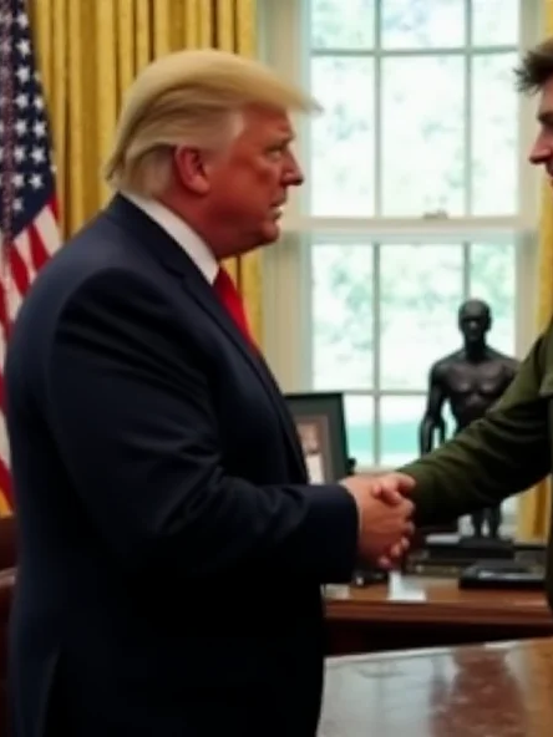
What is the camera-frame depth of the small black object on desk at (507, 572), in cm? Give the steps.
Opposite edges: (460, 574), (545, 574)
Physical size across the line of sight ≈ 20.2 cm
Apparent size = 545 − 460 = 85 px
Focal length ≈ 1380 px
Depth = focal length × physical size ÷ apparent size = 1380 × 20.2 ÷ 85 = 328.0 cm
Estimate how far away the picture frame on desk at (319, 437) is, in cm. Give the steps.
Opposite edges: (312, 392), (328, 483)
Physical size across the line of sight ≈ 24.3 cm
Apparent size = √((328 − 312)² + (483 − 392)²) = 92 px
Depth = focal length × physical size ÷ apparent size = 1380 × 24.3 ÷ 92 = 364.5 cm
